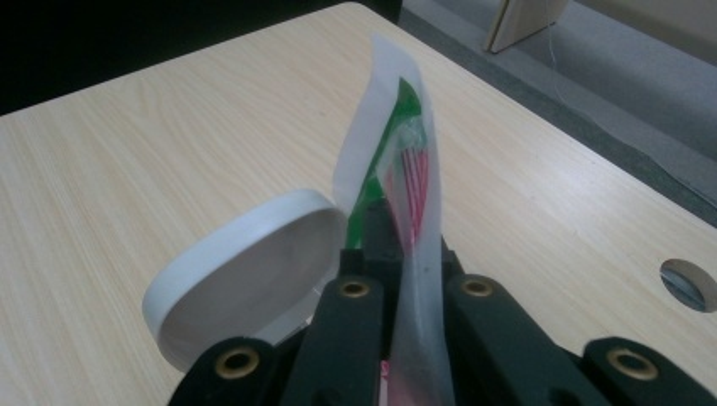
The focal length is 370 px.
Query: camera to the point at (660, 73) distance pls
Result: 68.1 inches
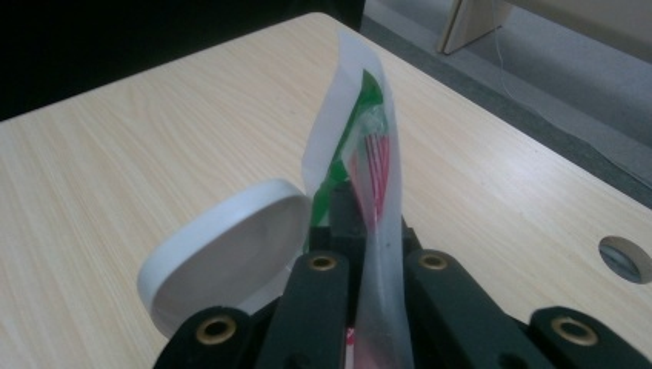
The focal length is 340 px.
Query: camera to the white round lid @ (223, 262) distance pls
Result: 5.1 inches
